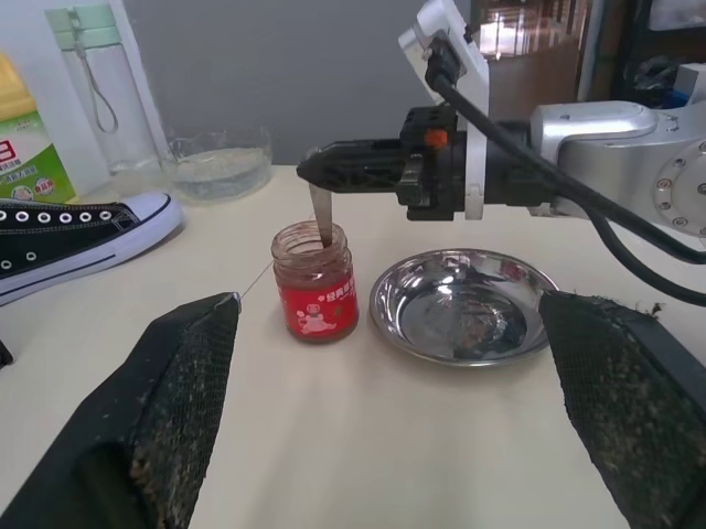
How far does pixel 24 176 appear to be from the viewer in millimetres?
484

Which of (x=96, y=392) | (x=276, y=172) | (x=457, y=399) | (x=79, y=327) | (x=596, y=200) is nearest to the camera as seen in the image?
(x=96, y=392)

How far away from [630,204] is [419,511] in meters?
0.18

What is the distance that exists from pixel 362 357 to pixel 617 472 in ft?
0.81

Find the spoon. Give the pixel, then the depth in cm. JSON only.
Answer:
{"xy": [322, 211], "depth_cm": 29.3}

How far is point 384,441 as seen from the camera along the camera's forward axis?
0.25 metres

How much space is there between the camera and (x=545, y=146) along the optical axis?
21.3cm

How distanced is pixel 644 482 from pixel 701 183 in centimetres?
18.5

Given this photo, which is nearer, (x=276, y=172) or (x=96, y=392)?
(x=96, y=392)

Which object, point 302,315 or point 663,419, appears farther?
point 302,315

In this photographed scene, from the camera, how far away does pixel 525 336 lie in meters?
0.31

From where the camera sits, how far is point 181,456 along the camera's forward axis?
2.65 inches

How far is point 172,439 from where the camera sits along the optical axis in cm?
6.5

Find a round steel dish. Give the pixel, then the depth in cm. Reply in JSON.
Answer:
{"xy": [464, 306], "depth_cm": 34.1}

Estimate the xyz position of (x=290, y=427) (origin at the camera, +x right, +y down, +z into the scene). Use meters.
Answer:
(-0.038, 0.097, 0.270)

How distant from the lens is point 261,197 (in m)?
0.60

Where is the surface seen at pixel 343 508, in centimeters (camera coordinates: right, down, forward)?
(-0.4, 12.2, 22.3)

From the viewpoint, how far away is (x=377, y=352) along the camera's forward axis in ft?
1.04

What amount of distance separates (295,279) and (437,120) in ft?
0.44
